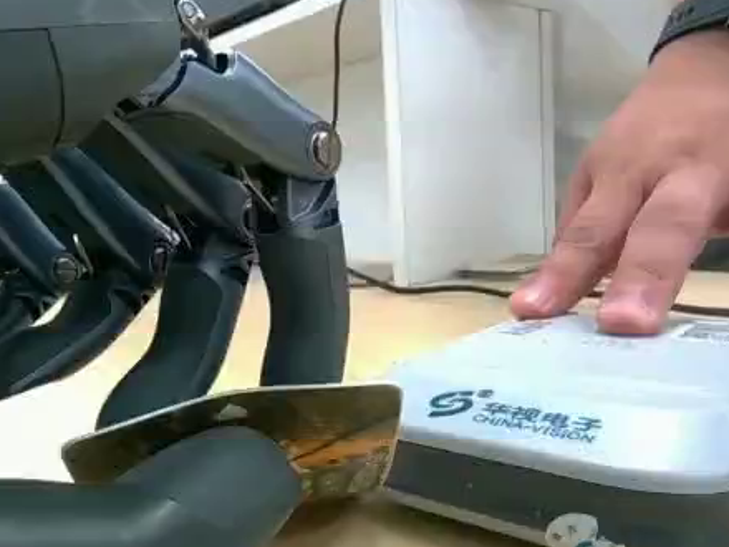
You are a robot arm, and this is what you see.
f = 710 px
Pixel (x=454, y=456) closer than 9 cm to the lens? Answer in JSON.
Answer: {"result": false}
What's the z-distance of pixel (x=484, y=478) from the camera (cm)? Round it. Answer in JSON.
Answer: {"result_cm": 14}
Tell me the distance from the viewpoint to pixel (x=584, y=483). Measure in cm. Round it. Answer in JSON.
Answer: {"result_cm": 13}
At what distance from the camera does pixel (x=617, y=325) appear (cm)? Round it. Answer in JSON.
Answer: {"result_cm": 20}
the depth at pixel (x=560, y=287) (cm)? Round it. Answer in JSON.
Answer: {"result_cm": 23}
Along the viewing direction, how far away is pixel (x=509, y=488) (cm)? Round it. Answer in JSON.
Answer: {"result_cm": 14}
